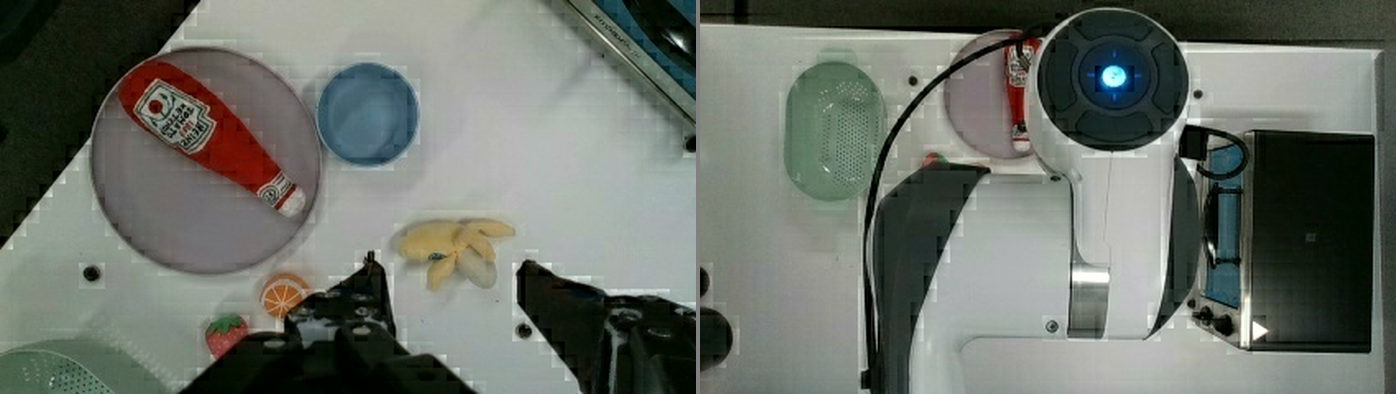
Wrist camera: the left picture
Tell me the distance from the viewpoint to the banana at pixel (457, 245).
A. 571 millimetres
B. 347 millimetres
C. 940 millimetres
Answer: A. 571 millimetres
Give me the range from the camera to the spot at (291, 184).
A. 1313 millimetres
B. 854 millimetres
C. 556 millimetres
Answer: C. 556 millimetres
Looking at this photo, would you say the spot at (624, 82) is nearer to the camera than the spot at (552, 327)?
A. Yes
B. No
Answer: B. No
